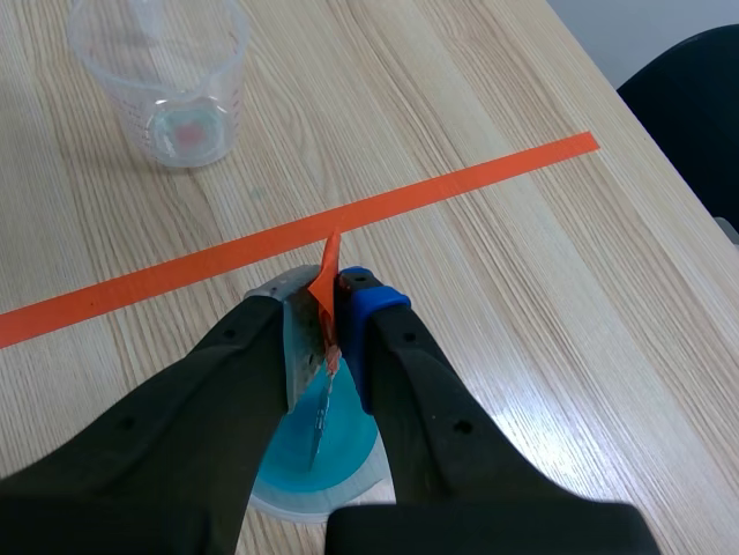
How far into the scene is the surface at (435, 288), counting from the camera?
Depth: 32.7 centimetres.
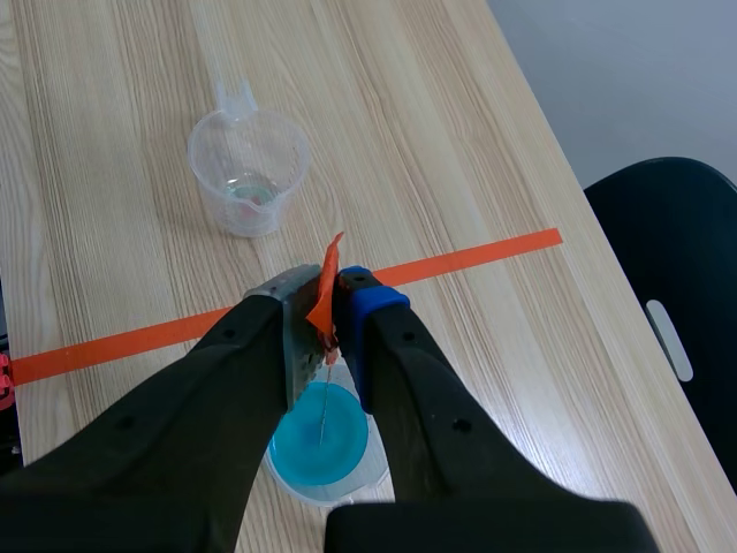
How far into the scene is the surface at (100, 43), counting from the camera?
Depth: 45.4 centimetres.
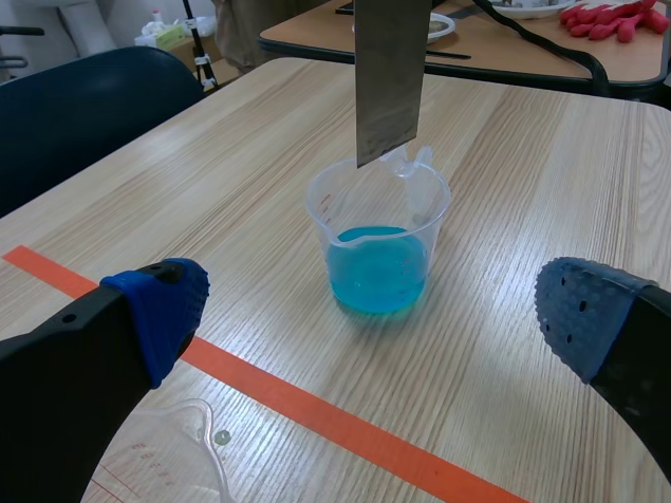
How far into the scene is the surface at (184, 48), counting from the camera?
Depth: 190.1 centimetres.
